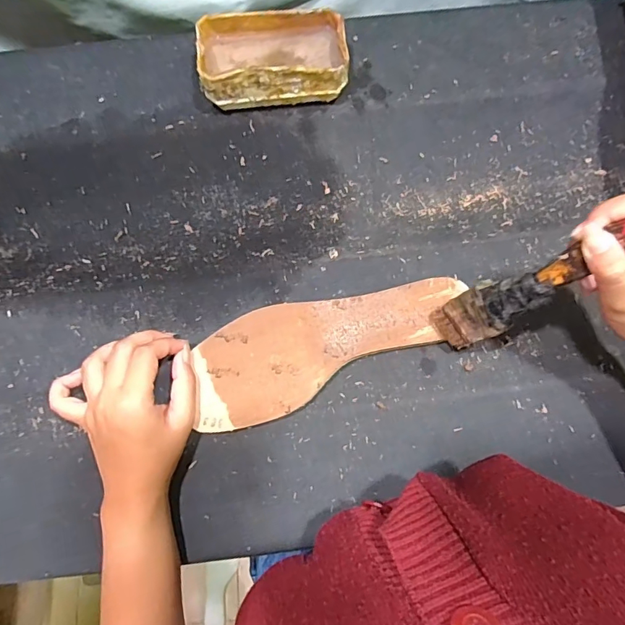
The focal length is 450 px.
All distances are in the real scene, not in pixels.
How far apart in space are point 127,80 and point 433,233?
1.033ft

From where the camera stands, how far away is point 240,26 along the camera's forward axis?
0.407m

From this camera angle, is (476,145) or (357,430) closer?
(357,430)

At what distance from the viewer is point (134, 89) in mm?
426

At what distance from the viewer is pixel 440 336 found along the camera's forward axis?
1.174ft

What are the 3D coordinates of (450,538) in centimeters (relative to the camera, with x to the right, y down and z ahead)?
(6.9, 11.3, 21.7)

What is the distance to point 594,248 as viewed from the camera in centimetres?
24.8

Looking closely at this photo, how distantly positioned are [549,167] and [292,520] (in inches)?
15.72

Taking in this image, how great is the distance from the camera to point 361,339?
35.9cm

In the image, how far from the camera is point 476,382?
361mm

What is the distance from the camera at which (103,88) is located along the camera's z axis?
42.7cm

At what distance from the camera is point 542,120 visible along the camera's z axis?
431 millimetres

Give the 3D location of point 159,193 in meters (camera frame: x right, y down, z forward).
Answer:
(-0.145, -0.112, 0.435)

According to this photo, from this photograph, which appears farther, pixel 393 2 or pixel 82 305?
pixel 393 2

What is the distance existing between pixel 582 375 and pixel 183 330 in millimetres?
332

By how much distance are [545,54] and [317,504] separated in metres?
0.459

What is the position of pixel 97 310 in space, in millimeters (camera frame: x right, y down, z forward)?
(-180, -1, 382)

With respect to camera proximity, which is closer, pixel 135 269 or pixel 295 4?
pixel 135 269

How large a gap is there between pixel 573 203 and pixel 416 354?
22.4cm

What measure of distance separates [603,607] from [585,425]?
8.43 inches

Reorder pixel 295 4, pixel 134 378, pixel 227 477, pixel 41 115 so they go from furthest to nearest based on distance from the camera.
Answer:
pixel 295 4 > pixel 41 115 > pixel 227 477 > pixel 134 378

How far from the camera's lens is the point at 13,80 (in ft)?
1.419

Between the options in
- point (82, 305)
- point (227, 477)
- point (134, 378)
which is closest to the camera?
point (134, 378)
